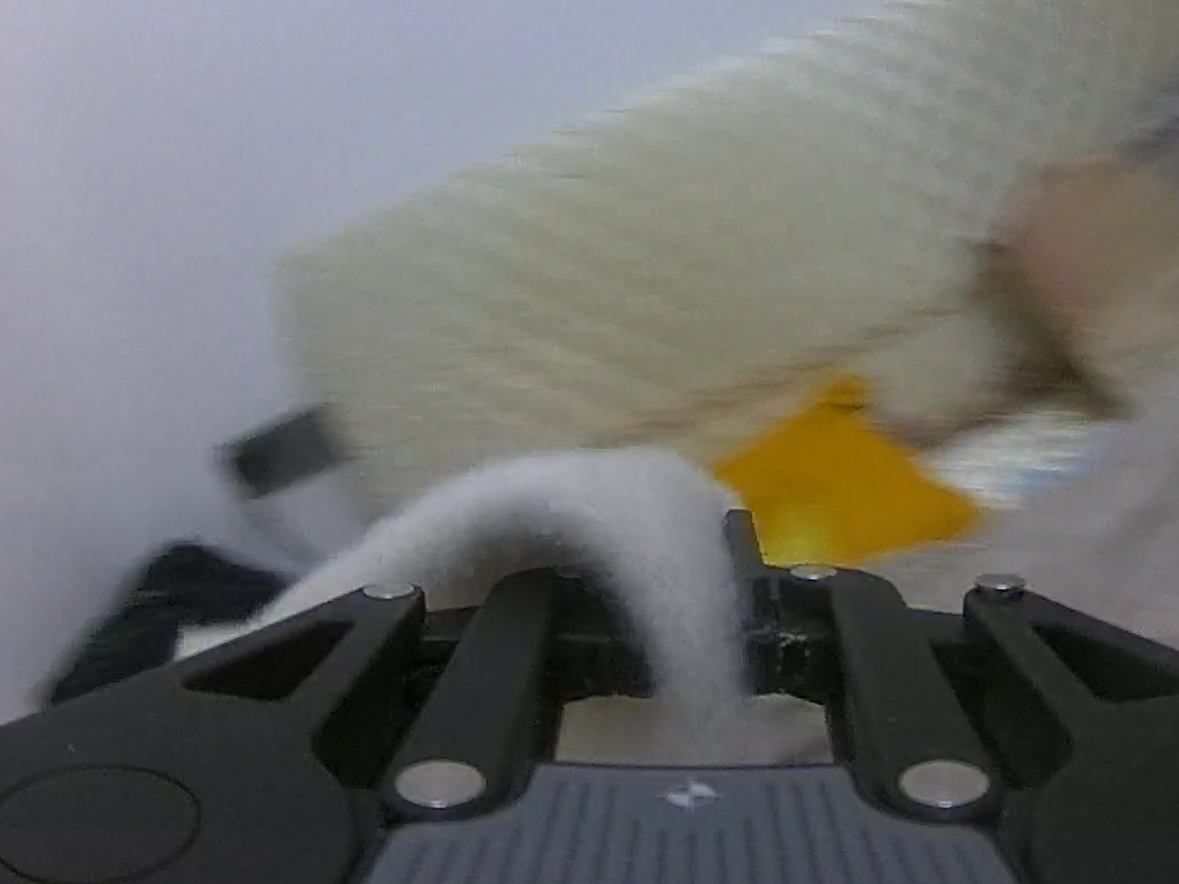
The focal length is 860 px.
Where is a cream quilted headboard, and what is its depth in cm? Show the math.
Position in the image: (667, 266)
Edges: (790, 40), (919, 418)
Size in pixels = √((919 − 790)² + (418 − 40)²) = 399 px
Actual size ≈ 47.7 cm
Distance from the camera = focal length × actual size ÷ size in pixels = 860 × 47.7 ÷ 399 = 102.8 cm
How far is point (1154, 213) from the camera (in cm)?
86.1
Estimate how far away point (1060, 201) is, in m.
0.893
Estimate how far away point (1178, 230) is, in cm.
84.8
